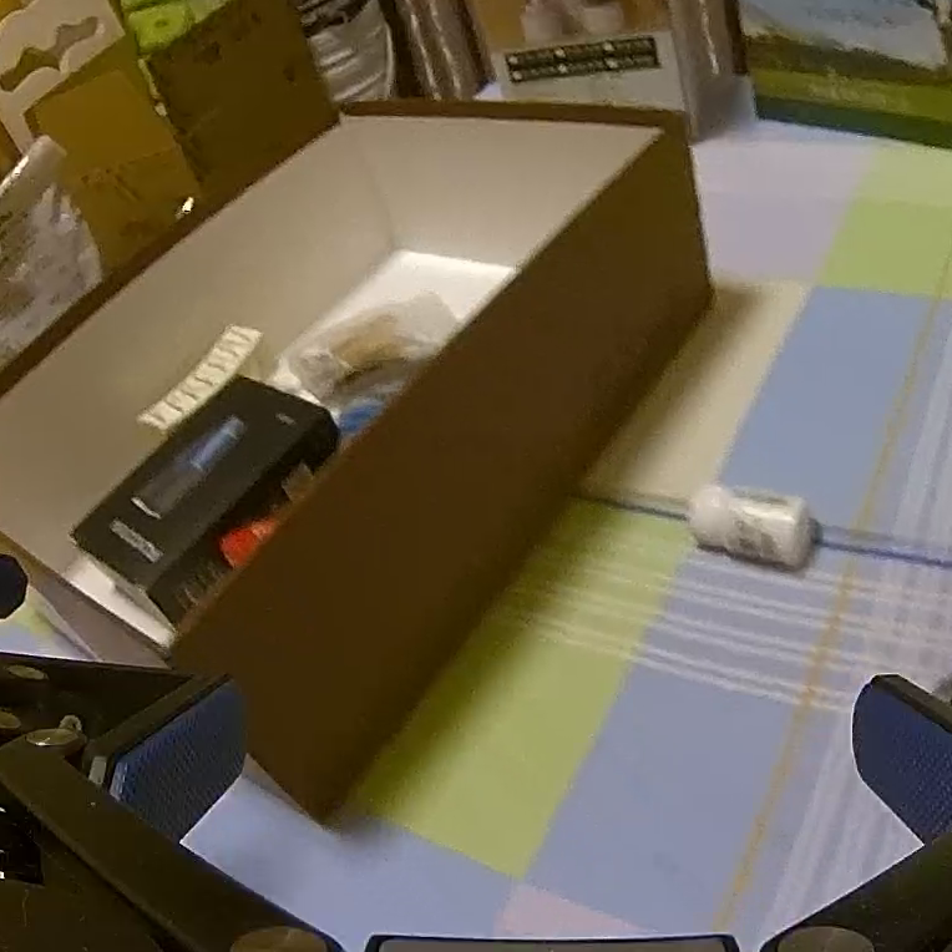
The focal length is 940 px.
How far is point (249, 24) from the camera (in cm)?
125.0
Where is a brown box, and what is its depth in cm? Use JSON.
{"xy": [430, 467], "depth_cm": 33.6}
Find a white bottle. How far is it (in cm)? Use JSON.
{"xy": [750, 526], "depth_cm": 36.9}
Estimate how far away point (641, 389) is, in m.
0.460
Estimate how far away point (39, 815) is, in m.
0.071
